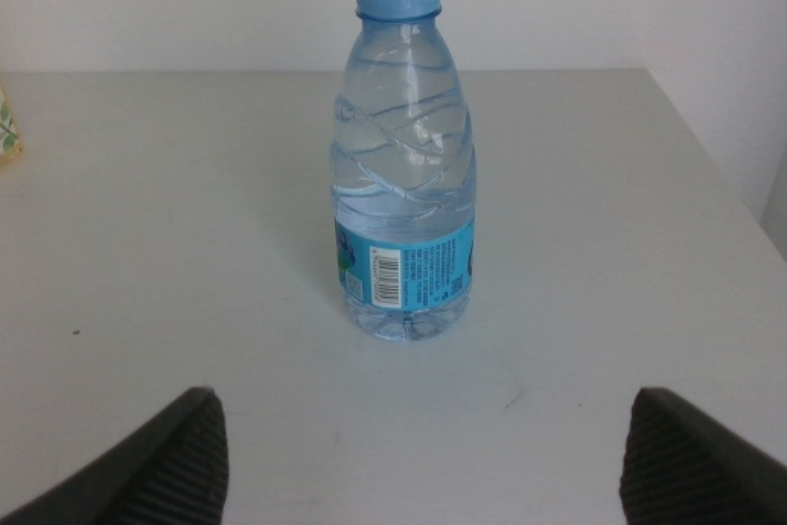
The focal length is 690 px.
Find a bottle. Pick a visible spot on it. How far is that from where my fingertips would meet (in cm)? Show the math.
Where the fingertips would meet: at (423, 439), depth: about 11.9 cm
Bottle: at (402, 152), depth: about 27.0 cm
Forward = object depth - fingertip depth = 27.0 - 11.9 = 15.1 cm
Right of the fingertips: about 0.1 cm
Down from the fingertips: about -7.2 cm
Straight-line distance = sqrt(forward^2 + right^2 + down^2) = sqrt(15.1^2 + 0.1^2 + (-7.2)^2) = 16.7 cm
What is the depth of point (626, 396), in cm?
30.1
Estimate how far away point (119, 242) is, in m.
0.405
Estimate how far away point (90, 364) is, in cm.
32.2
